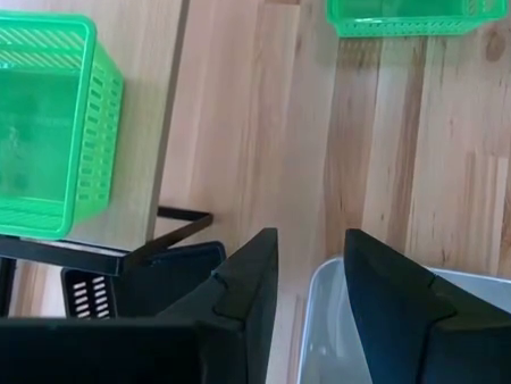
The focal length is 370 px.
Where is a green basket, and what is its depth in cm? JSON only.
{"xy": [21, 77], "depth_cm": 24.4}
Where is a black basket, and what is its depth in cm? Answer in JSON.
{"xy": [136, 293], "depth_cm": 38.1}
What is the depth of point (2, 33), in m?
0.202
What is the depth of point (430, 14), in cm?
36.9
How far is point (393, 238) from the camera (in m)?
0.363
